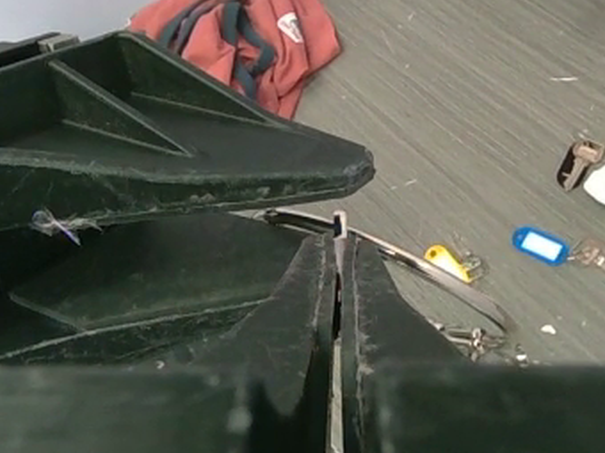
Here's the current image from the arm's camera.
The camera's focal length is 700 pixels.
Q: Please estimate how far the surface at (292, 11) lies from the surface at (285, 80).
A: 8.9 cm
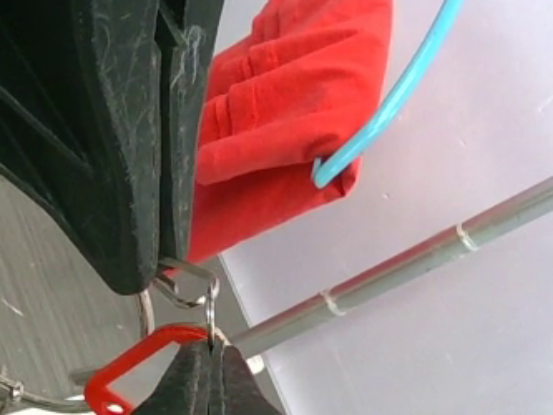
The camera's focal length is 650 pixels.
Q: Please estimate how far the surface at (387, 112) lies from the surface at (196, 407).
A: 31.0 cm
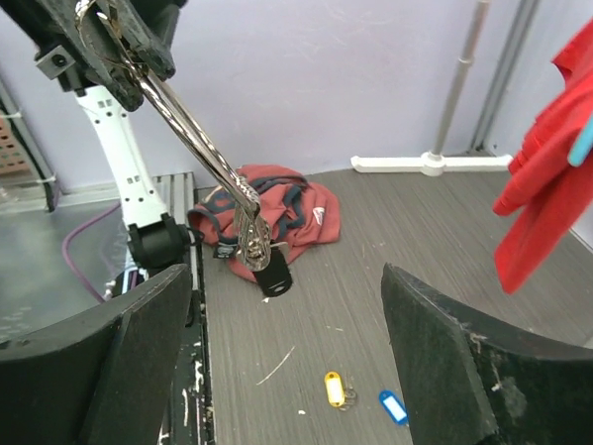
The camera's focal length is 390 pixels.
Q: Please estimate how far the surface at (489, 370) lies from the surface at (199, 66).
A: 78.5 cm
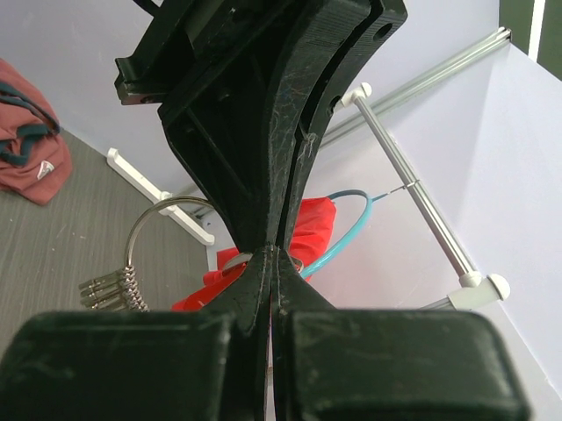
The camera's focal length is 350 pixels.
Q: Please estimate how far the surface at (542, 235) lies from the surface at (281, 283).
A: 69.2 cm
